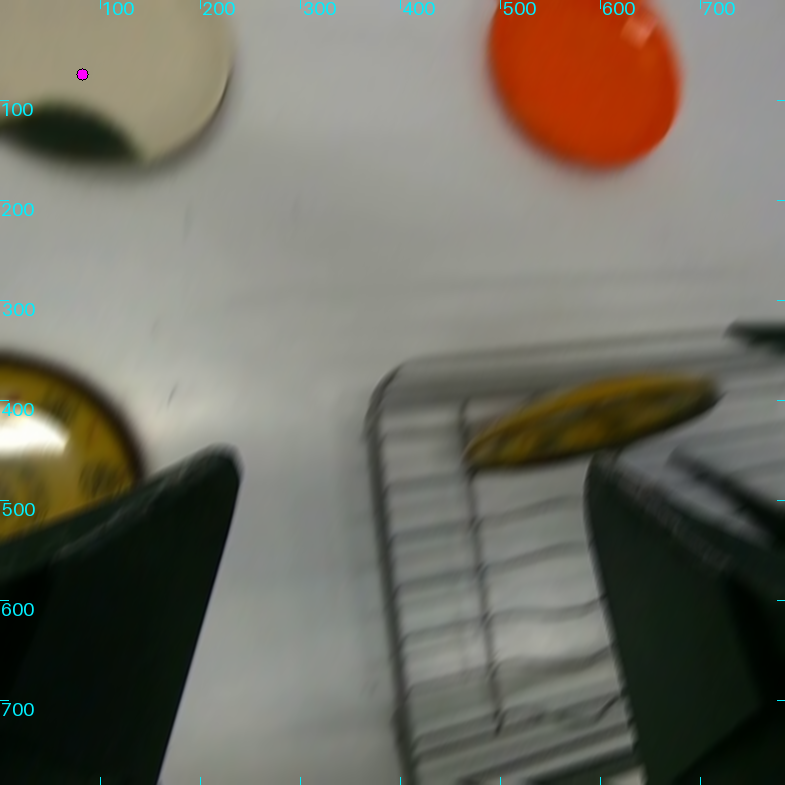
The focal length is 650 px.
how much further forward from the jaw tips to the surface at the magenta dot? Approximately 11 inches.
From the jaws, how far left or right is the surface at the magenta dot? Estimate: 7 inches left.
